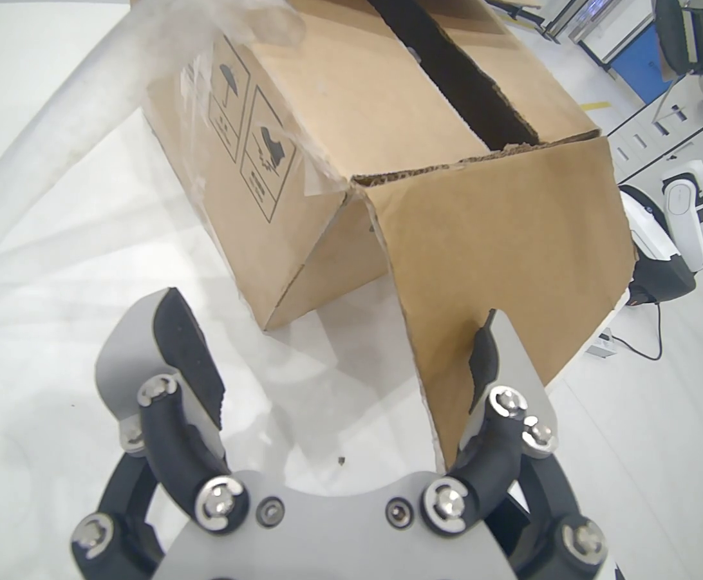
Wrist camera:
Q1. Give the depth of the point at (82, 228) relative to the camera.
A1. Estimated at 20.6 cm.

Q2. Need the closer of the point at (481, 295) and the point at (609, 385) to the camera.
A2. The closer one is the point at (481, 295).

Q3. In this image, which is closer: the point at (380, 199) or the point at (539, 473)?
A3. The point at (539, 473) is the nearer one.

Q4. Less than 10 cm from the camera: is that where the point at (335, 261) is? True or false?
A4. false

Q5. depth of the point at (557, 266)
A5. Its depth is about 18.6 cm.

